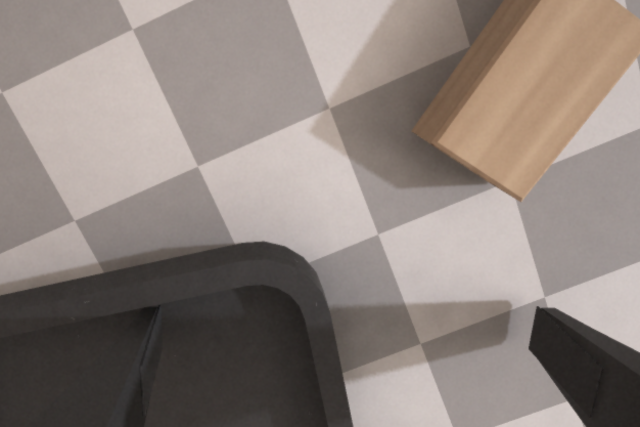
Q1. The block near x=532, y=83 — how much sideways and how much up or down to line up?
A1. Right 1.4 inches, up 2.6 inches.

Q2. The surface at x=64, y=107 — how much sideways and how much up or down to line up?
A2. Left 2.9 inches, up 2.4 inches.

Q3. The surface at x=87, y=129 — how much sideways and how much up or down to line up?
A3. Left 2.7 inches, up 2.1 inches.

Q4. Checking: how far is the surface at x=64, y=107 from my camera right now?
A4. ~5.8 inches.

